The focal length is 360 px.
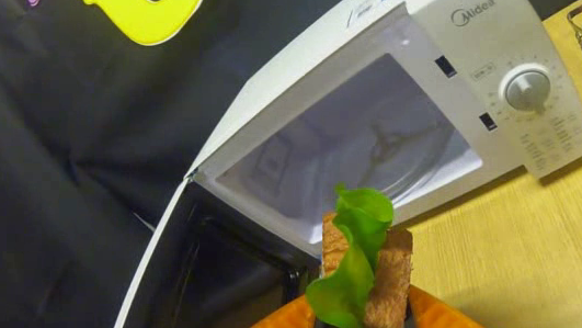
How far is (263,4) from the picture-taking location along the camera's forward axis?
57.9cm

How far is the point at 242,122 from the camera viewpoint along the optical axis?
0.354m

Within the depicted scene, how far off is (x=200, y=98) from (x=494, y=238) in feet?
2.108

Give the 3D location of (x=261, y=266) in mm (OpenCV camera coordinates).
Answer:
(-38, 136, 400)

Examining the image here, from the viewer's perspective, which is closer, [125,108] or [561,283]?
[561,283]

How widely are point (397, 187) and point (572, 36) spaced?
380mm

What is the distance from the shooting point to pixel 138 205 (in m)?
0.912

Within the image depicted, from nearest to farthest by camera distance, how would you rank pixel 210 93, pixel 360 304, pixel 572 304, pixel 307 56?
pixel 360 304, pixel 572 304, pixel 307 56, pixel 210 93

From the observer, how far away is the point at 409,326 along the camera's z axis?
0.330 ft

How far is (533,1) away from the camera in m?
0.435

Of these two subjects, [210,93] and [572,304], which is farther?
[210,93]

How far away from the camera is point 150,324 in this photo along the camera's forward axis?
24.6 centimetres

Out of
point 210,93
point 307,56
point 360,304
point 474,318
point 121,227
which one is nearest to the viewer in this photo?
point 360,304

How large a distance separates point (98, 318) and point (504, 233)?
128.4 centimetres

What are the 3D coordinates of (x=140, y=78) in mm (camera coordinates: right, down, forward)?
(-353, -212, 737)

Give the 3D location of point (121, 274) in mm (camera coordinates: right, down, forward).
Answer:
(-569, 406, 1006)

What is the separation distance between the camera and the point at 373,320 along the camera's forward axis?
0.109 m

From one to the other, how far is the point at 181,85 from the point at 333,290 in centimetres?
70.7

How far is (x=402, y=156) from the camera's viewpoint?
17.02 inches

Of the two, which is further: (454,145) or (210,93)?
(210,93)

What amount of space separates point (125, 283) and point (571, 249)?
1.184 m

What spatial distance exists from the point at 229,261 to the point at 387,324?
288mm

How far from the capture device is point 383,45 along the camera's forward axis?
251 millimetres
